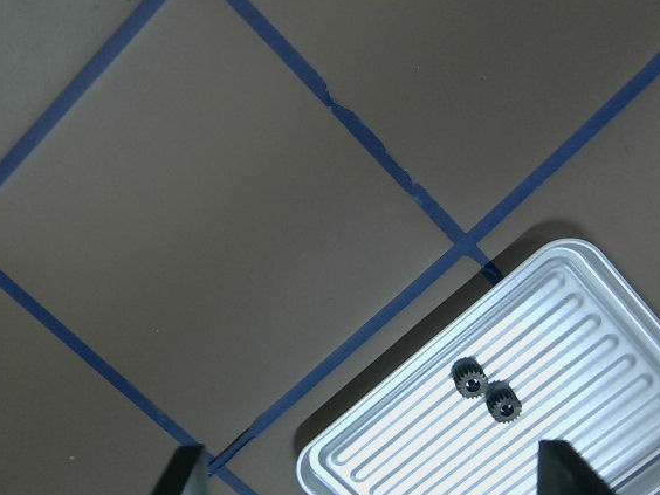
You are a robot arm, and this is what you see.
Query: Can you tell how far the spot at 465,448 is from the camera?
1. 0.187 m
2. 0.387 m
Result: 2.
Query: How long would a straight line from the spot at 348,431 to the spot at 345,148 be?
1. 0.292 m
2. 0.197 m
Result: 2.
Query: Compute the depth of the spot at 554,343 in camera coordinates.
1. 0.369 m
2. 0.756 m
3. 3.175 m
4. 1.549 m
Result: 1.
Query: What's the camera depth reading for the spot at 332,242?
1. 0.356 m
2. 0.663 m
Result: 1.
